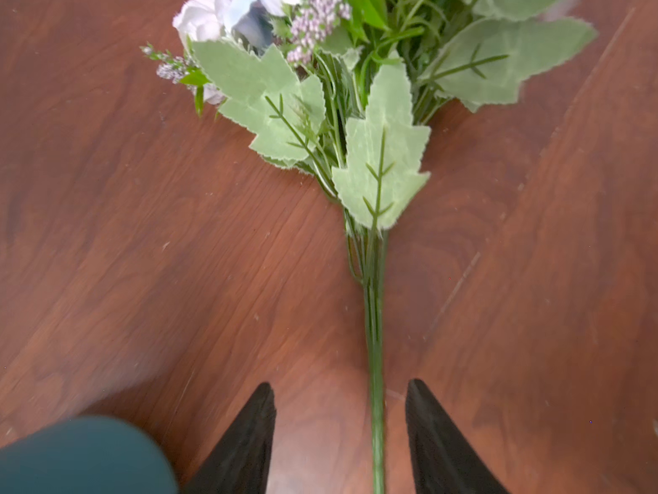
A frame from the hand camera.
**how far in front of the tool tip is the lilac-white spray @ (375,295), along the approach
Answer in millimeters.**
55 millimeters

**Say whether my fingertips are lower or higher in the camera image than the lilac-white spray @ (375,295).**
lower

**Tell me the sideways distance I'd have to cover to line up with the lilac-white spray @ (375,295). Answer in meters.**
0.016 meters right

